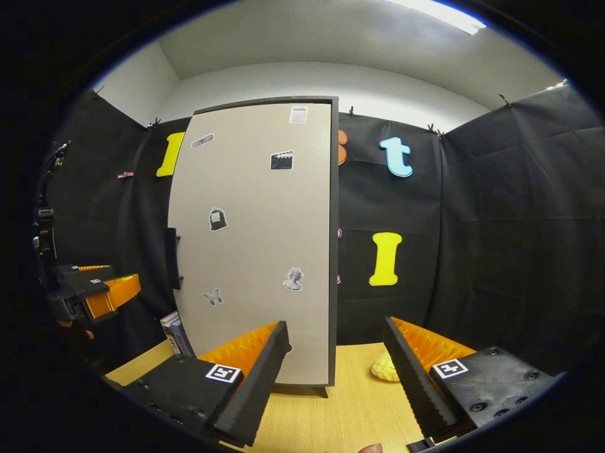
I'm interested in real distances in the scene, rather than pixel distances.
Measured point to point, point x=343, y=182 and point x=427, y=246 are 58.8 centimetres apart.
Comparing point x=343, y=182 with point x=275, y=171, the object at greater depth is point x=343, y=182.
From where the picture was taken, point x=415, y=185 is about 93.5 centimetres away.
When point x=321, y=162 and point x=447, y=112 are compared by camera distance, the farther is point x=447, y=112.
